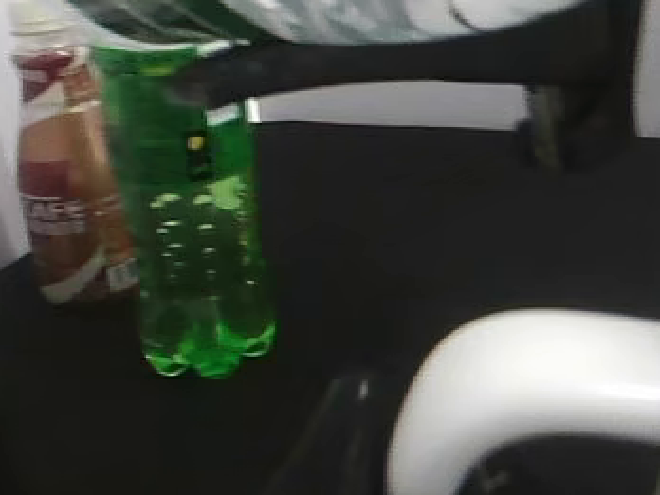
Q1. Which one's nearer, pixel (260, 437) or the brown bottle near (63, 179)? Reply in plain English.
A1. Of pixel (260, 437) and the brown bottle near (63, 179), the lower depth value goes to pixel (260, 437).

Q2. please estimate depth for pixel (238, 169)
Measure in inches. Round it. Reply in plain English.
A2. From where the picture was taken, pixel (238, 169) is about 16 inches away.

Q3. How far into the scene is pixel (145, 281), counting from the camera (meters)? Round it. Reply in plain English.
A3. Pixel (145, 281) has a depth from the camera of 0.41 meters.

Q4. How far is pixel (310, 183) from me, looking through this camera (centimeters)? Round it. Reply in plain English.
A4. Pixel (310, 183) lies at roughly 62 centimeters from the camera.

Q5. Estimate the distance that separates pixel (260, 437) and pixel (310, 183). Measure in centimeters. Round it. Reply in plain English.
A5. distance from pixel (260, 437) to pixel (310, 183) is roughly 27 centimeters

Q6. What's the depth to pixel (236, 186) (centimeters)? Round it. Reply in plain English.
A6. The camera is separated from pixel (236, 186) by 40 centimeters.

